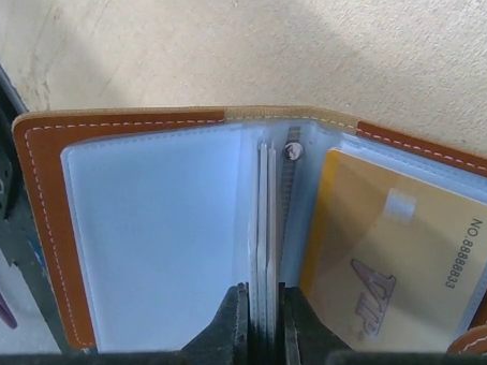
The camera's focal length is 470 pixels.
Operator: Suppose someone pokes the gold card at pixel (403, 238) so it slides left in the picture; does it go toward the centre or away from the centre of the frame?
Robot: toward the centre
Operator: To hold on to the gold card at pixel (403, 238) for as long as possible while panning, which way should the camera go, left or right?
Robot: right
